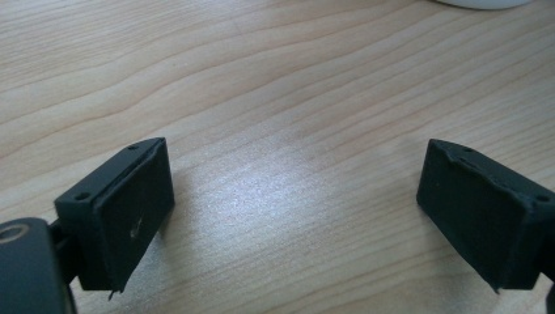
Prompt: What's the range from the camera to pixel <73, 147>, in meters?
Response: 0.108 meters

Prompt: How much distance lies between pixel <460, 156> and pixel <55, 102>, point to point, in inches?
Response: 5.8 inches

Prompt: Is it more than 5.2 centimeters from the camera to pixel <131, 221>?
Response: Yes

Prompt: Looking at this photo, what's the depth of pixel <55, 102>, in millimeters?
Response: 115 millimeters

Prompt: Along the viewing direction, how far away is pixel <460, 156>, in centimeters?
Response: 7.7 centimeters

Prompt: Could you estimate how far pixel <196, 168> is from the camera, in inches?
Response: 4.1 inches

